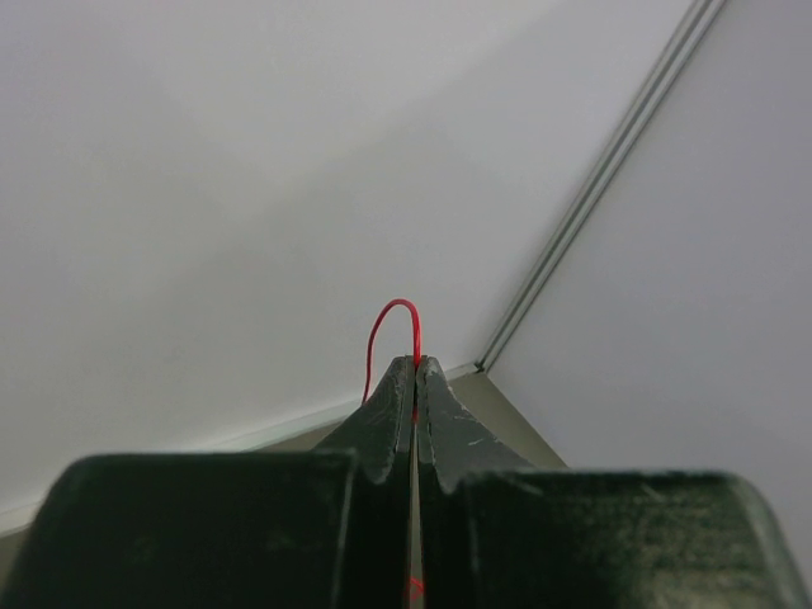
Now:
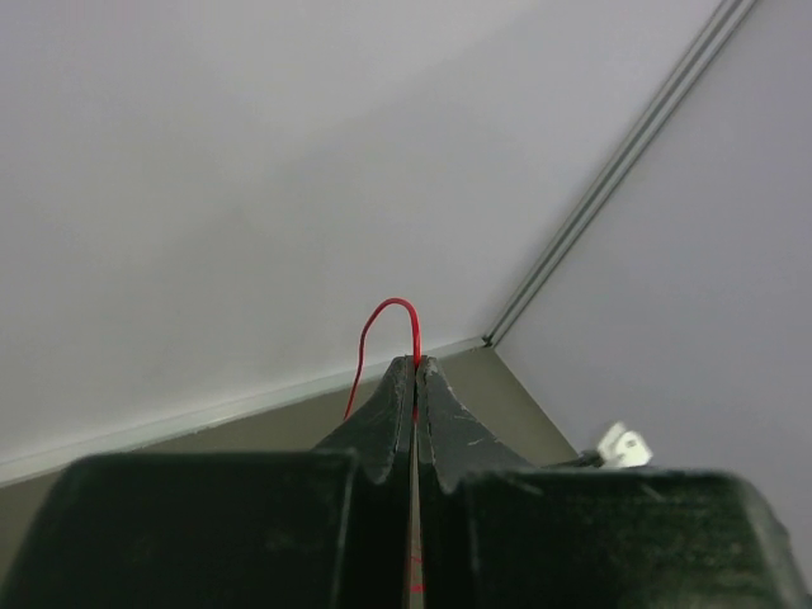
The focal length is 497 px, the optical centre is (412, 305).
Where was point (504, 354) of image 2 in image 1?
[496, 379]
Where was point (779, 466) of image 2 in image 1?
[769, 473]
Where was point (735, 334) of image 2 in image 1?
[714, 346]
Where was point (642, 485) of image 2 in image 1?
on the gripper
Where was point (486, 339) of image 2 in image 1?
[478, 364]
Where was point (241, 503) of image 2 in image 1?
on the gripper
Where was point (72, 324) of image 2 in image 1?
[70, 372]
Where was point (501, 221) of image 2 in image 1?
[482, 250]
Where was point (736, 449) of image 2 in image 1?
[726, 460]
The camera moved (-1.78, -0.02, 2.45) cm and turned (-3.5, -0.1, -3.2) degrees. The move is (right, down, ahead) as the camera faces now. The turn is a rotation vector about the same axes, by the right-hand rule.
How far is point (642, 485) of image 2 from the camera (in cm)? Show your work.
Same point in image 1: it moves with the camera, so can't triangulate
Depth by eye ≈ 3.2 cm
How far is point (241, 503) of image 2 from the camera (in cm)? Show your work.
Same point in image 1: it moves with the camera, so can't triangulate
Depth by eye ≈ 3.2 cm
